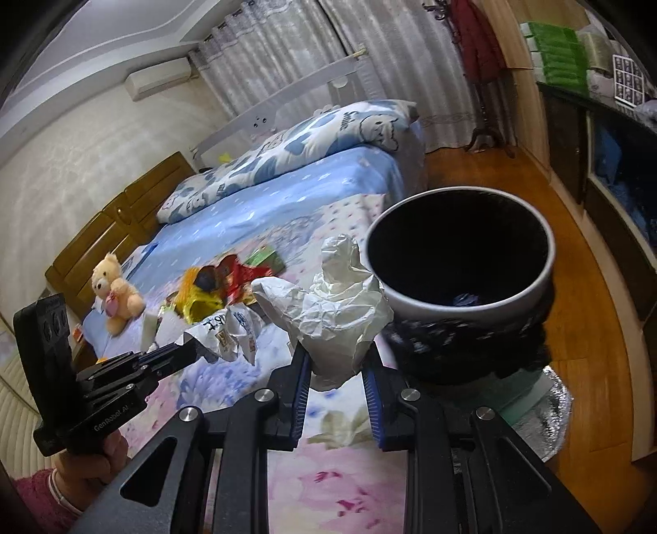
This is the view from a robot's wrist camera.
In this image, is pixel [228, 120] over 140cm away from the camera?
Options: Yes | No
Yes
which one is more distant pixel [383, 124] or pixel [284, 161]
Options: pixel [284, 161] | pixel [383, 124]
pixel [284, 161]
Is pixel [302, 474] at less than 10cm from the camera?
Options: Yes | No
No
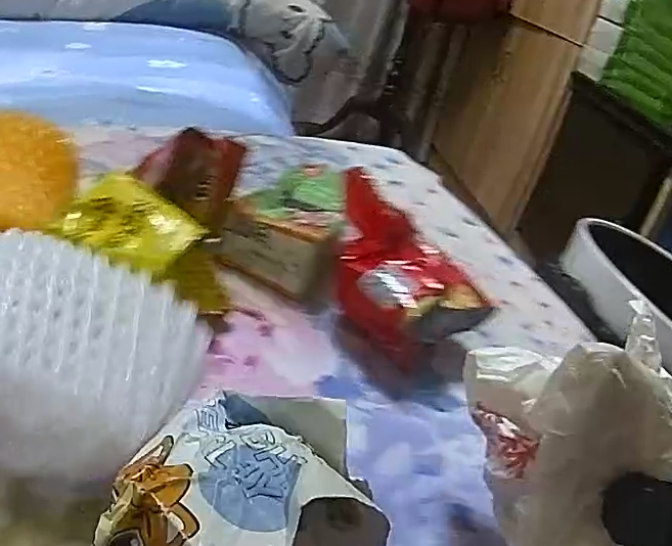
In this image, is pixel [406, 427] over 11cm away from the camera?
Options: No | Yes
Yes
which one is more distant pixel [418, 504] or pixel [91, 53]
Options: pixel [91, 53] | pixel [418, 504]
pixel [91, 53]
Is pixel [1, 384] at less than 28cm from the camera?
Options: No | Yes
Yes
